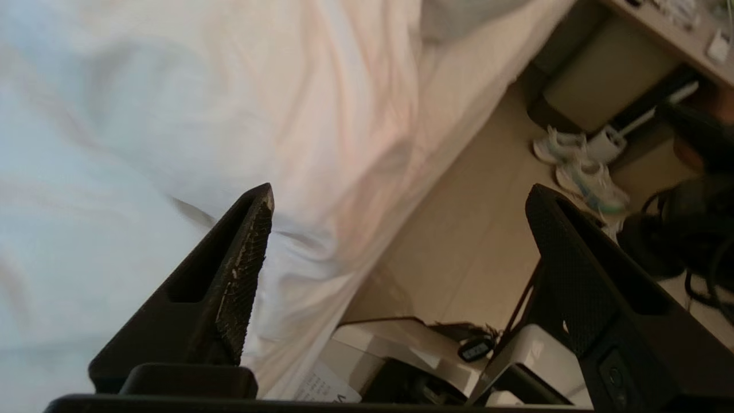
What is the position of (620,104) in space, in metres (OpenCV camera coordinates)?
(0.834, -0.354, 1.224)

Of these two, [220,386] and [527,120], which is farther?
[527,120]

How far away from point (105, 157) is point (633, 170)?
1.500 m

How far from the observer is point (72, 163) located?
201 mm

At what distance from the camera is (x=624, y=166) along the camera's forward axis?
50.23 inches

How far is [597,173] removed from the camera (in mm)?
1254

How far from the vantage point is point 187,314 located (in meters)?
0.071

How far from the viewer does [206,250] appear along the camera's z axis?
89 millimetres

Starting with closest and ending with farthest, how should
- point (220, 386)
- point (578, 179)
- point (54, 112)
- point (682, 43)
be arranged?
point (220, 386)
point (54, 112)
point (682, 43)
point (578, 179)

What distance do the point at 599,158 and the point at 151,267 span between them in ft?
4.718

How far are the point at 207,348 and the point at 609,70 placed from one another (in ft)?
4.642

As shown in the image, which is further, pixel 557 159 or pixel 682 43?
pixel 557 159

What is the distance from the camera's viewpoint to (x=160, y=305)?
0.073 metres

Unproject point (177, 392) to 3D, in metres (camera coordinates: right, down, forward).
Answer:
(-0.029, 0.027, 0.056)

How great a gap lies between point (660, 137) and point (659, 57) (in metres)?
0.252

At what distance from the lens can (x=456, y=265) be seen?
1.084 metres

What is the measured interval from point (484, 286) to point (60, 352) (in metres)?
1.026

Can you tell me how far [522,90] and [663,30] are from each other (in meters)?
0.556

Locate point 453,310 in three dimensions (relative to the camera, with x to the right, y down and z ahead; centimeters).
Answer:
(23.5, 27.2, 102.4)

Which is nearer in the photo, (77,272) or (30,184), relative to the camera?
(30,184)

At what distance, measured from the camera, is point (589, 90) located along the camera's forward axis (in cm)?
122.2

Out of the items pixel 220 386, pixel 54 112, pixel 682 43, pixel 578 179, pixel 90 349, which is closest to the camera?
pixel 220 386

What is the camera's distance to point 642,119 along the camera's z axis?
4.056 feet
